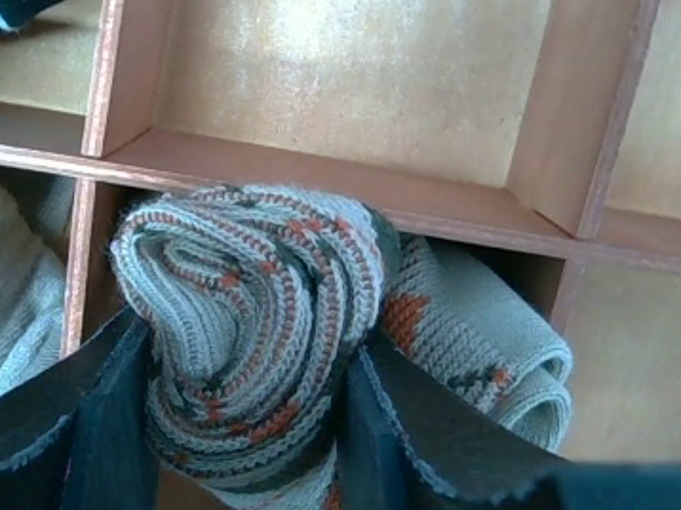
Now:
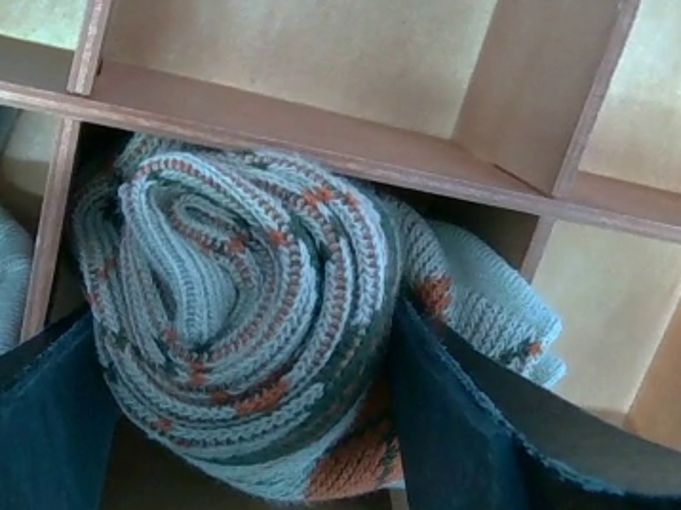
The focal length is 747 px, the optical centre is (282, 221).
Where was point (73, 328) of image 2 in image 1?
on the gripper
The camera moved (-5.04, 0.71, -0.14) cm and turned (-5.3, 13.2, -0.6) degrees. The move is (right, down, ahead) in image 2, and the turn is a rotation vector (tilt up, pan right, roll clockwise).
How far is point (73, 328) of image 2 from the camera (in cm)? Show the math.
Match in image 1: it moves with the camera, so can't triangulate
Estimated depth ≈ 12.1 cm
